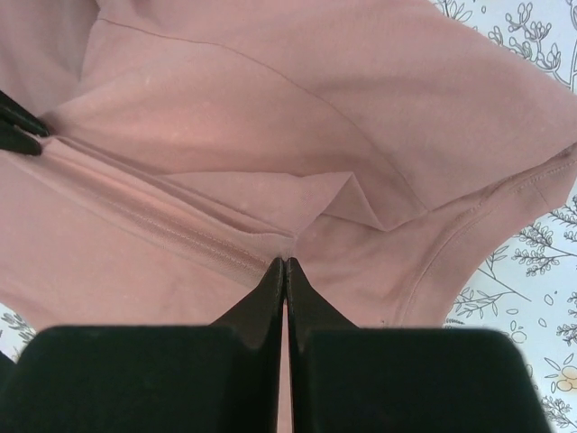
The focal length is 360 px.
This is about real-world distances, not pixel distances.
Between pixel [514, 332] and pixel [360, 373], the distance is 9.3 inches.
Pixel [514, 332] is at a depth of 8.6 inches.
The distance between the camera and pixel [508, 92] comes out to 7.0 inches.
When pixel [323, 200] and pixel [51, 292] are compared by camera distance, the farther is pixel [51, 292].
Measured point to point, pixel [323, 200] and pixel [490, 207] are 3.8 inches apart.
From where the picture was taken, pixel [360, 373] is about 1.2 inches away.
